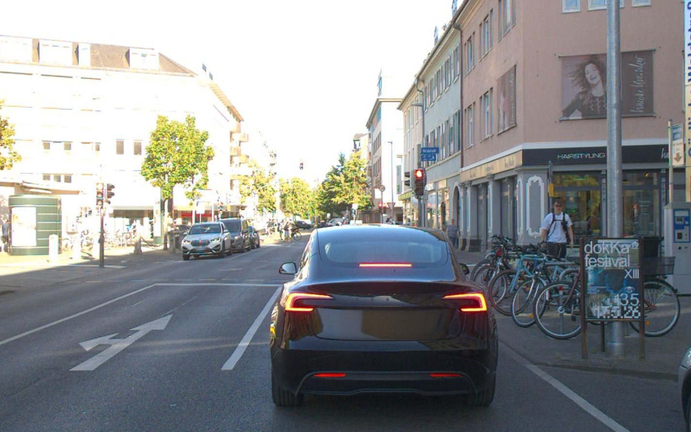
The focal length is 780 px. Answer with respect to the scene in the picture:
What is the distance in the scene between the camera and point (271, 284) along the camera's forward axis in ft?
61.2

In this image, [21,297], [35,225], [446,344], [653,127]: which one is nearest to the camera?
[446,344]

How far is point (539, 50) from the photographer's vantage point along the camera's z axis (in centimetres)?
2717

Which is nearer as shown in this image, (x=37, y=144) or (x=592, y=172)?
(x=592, y=172)

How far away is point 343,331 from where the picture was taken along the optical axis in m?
5.68

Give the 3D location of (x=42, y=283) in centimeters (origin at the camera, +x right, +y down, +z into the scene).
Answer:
(-835, 177, 2168)

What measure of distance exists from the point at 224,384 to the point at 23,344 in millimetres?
3999

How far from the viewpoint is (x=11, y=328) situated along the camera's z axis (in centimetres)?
1188

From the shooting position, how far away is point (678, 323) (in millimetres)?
9840

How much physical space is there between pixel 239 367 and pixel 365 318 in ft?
9.42

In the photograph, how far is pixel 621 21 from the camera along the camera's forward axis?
8.50 meters

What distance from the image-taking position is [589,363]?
818 centimetres

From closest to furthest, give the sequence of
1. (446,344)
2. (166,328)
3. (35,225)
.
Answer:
(446,344) → (166,328) → (35,225)

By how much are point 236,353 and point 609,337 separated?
4670 millimetres

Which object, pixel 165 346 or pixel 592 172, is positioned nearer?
pixel 165 346

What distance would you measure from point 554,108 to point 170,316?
60.1 ft

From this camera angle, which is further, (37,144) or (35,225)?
(37,144)

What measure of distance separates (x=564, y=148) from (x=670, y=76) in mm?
4034

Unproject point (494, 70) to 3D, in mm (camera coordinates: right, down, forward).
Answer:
(6132, -5715, 32075)

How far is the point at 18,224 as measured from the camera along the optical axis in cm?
3632

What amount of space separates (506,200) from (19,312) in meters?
22.1

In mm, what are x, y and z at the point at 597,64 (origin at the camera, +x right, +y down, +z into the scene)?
(8593, -4914, 26571)

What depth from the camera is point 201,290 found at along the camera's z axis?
689 inches
